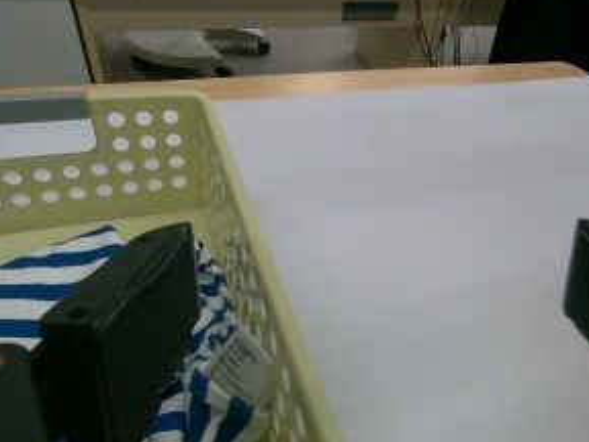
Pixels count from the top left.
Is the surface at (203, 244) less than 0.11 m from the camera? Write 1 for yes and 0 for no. 0
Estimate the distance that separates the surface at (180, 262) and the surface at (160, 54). 182.0 cm
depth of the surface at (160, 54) 172.1 cm
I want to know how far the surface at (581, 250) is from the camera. 8.0 cm
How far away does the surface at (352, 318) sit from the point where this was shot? 25.3 cm
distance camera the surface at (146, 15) 131.5 cm
